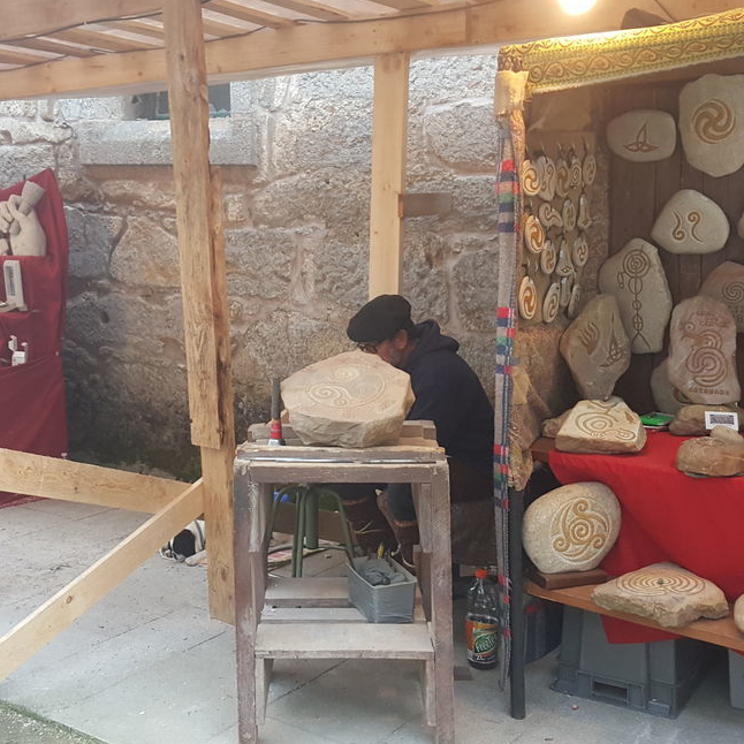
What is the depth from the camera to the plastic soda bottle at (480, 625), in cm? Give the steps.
Opposite edges: (482, 568), (482, 670)
Physical size parallel to the image plane ≈ 36.7 cm
Size in pixels = 670 - 568 = 102 px
Focal length ≈ 1080 px
Distance from the camera = focal length × physical size / size in pixels = 1080 × 36.7 / 102 = 388.6 cm
